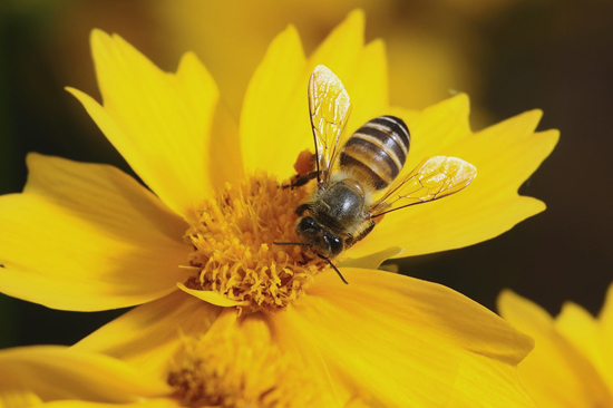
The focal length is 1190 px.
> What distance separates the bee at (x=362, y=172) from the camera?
Approx. 3.6 in.
